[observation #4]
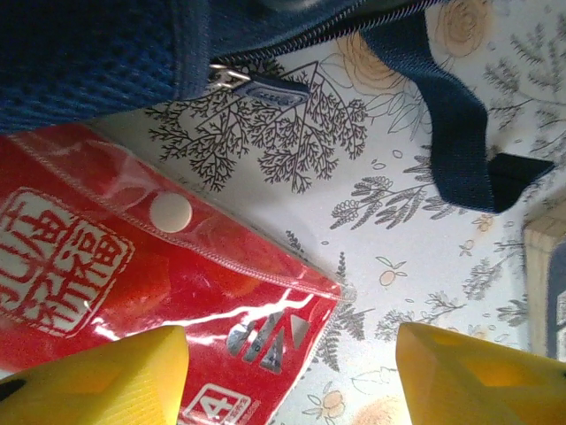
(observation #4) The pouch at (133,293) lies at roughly 11.0 cm from the camera.
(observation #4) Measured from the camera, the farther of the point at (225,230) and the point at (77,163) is the point at (225,230).
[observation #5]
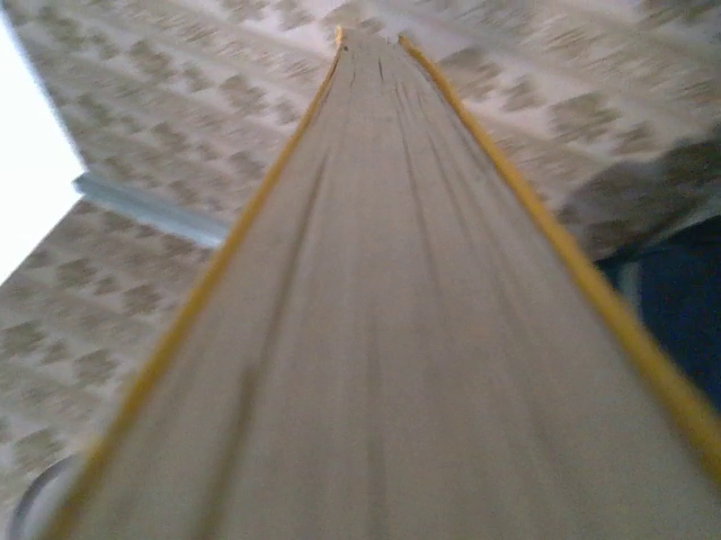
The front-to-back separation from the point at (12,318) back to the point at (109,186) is 13.1 cm.
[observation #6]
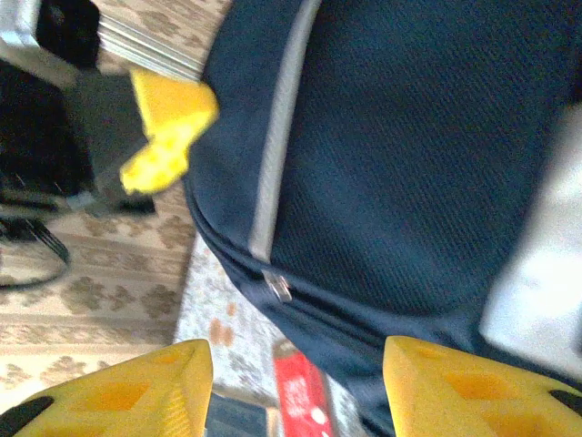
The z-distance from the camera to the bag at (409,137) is 13.6 cm.
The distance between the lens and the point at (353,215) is 14.5 cm.
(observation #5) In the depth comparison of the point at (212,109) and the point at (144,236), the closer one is the point at (212,109).
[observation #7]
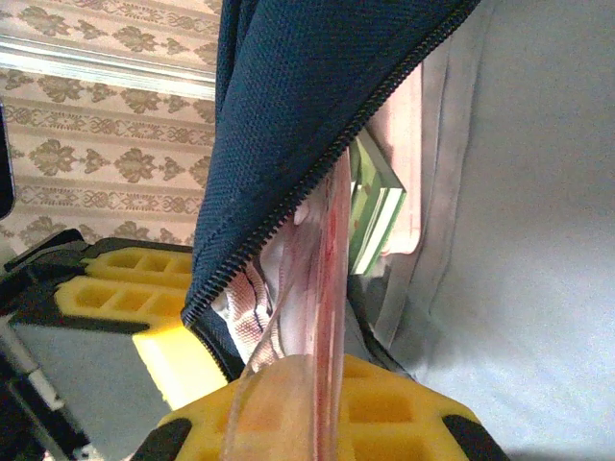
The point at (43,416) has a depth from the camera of 11.7 cm.
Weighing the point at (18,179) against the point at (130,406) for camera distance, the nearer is the point at (130,406).
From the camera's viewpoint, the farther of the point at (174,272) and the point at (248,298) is the point at (174,272).
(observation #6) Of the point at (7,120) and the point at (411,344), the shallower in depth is the point at (411,344).
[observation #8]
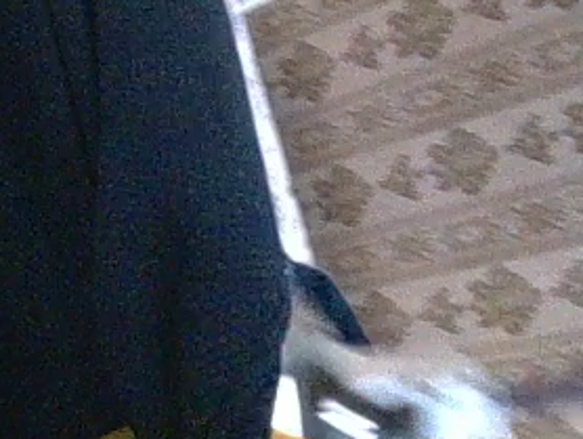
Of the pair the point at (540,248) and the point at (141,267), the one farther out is the point at (540,248).
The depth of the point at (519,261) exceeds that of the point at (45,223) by 72.4 cm.
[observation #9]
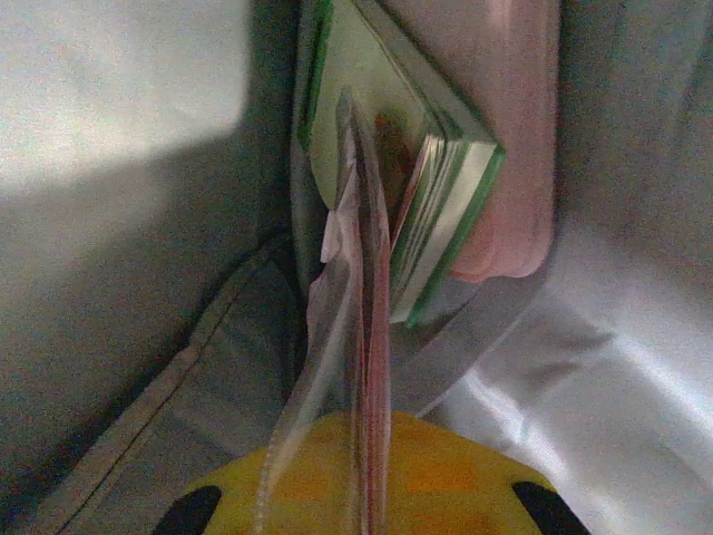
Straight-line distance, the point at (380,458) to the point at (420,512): 1.3 cm.
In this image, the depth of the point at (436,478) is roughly 6.4 cm.
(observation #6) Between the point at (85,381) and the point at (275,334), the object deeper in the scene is the point at (275,334).
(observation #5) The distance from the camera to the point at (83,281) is 81.3 cm.
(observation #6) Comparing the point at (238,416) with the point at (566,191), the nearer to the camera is the point at (566,191).
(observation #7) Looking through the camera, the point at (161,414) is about 10.8 cm away.
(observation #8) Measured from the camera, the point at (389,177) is 87.5 cm away.
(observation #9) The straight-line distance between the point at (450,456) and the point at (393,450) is 0.9 cm.
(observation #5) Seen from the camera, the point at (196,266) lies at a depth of 87.7 cm.
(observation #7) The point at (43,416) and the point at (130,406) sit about 3.4 cm from each other.
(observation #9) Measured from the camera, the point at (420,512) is 5.7 cm away.
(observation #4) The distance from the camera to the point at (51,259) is 10.0 cm.
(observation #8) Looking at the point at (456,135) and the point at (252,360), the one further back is the point at (456,135).
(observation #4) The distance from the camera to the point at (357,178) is 14.3 cm.
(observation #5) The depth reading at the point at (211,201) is 83.7 cm.
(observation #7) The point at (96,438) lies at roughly 11.4 cm from the camera.
